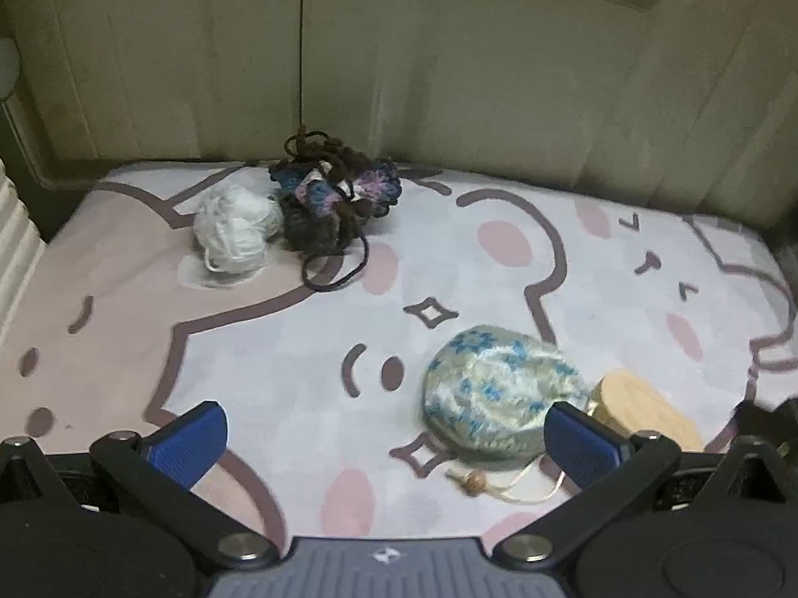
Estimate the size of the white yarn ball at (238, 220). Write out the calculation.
True size ≈ 6.0 cm
Edges: (222, 273), (248, 189)
Apparent size = √((248 - 222)² + (273 - 189)²) = 88 px
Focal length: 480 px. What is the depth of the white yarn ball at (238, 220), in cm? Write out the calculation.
Depth = focal length · true size / apparent size = 480 · 6.0 / 88 = 32.7 cm
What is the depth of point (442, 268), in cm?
35.3
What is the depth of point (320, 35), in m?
0.313
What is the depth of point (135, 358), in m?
0.284
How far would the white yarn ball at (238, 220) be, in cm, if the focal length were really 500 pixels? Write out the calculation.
Depth = focal length · true size / apparent size = 500 · 6.0 / 88 = 34.1 cm
